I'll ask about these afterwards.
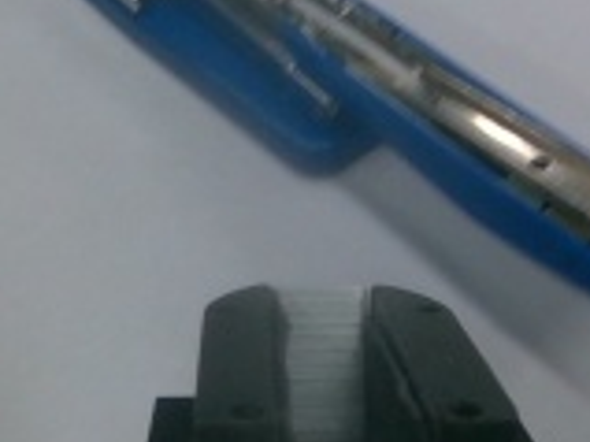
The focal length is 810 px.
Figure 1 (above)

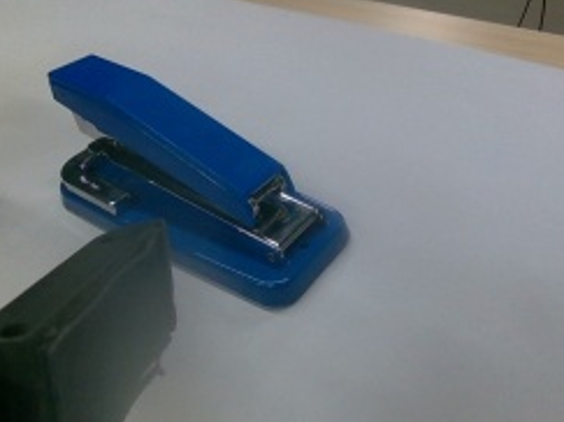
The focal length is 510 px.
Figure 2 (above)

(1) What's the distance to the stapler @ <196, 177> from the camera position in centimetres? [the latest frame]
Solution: ~19.1 centimetres.
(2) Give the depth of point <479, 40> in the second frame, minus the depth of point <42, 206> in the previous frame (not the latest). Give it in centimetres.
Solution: 14.7 centimetres.
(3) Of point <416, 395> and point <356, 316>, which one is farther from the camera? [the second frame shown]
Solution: Point <356, 316>.
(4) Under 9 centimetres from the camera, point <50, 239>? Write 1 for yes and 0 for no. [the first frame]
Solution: 0
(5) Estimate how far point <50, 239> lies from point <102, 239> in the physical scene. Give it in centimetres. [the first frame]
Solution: ~1.5 centimetres.
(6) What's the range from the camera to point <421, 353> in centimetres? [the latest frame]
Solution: ~16.1 centimetres.
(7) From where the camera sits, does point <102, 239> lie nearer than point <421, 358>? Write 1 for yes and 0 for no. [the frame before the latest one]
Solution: 0
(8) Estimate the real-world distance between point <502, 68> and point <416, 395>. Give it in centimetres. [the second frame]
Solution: ~22.5 centimetres.
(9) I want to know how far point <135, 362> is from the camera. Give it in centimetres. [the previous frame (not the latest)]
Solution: ~20.0 centimetres.
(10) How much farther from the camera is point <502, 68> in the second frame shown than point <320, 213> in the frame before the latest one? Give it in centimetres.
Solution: 6.6 centimetres.
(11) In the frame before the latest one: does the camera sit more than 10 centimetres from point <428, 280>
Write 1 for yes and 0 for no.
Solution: 1
